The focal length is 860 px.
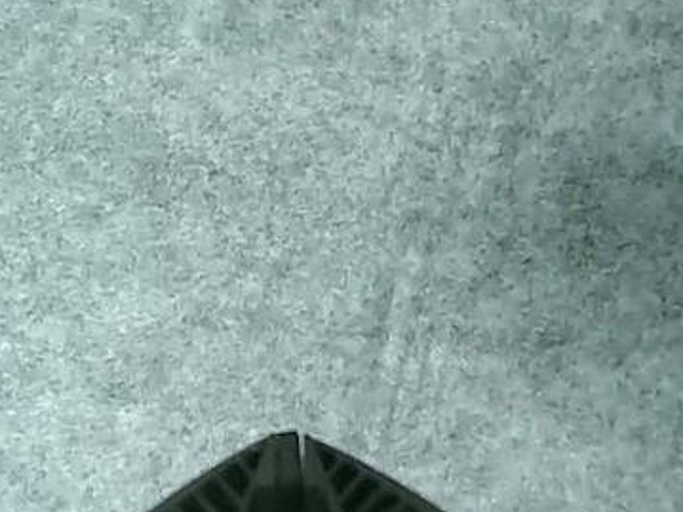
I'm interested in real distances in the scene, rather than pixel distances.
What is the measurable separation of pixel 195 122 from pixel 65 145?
0.113ft

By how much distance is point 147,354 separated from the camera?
22.4 centimetres

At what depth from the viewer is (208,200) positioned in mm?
222

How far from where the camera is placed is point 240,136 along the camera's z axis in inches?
8.69

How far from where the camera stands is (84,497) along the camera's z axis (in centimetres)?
22.5

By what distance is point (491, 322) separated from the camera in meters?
0.215

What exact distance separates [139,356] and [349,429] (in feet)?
0.190

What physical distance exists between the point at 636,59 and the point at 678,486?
0.105 meters

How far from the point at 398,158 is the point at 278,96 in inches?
1.34

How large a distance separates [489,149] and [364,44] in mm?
41

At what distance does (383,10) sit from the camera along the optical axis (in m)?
0.217

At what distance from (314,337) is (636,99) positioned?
0.322 ft

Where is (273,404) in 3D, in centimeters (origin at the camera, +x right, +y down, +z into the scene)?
(-1.8, 3.8, 22.0)

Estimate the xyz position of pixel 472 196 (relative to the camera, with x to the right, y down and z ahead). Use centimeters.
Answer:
(3.3, -1.5, 21.5)

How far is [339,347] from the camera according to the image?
0.218 meters

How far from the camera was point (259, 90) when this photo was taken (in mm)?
220

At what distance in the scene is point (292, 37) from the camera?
0.219 meters

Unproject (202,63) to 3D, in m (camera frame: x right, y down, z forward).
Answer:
(-0.035, -0.048, 0.221)
